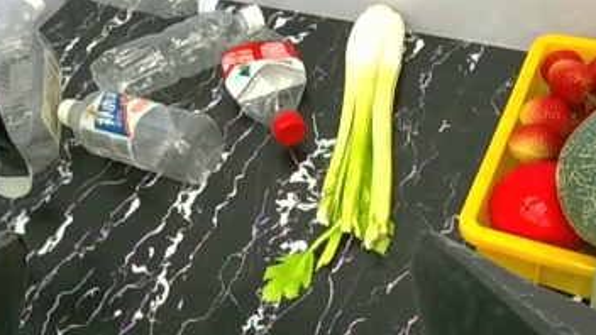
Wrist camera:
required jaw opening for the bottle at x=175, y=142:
6.8 centimeters
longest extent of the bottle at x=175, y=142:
18.8 centimeters
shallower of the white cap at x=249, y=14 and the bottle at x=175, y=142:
the bottle
